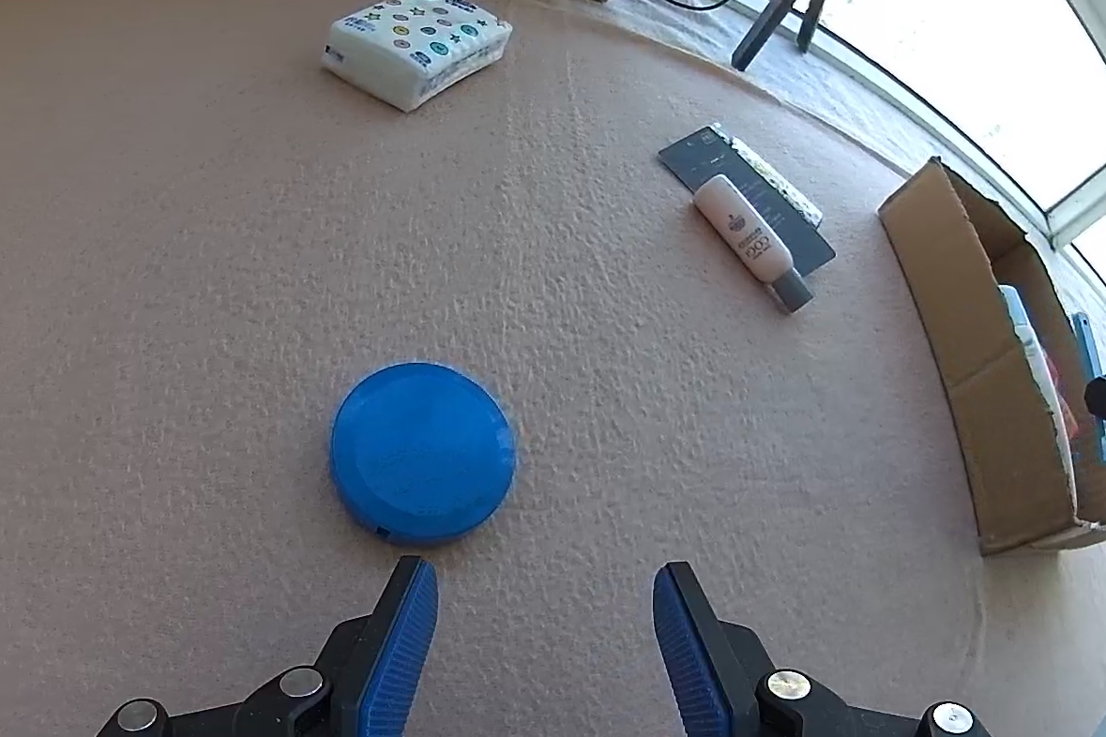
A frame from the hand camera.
I'm curious how wide the blue disc is. Give it in inches. Round it.
2 in
how far away is the cardboard box from the camera in this shot
Give it in inches. Round it.
11 in
Work out how far the blue disc near 419,445 is from the cardboard box near 956,243. Give it in inches. Round it.
13 in
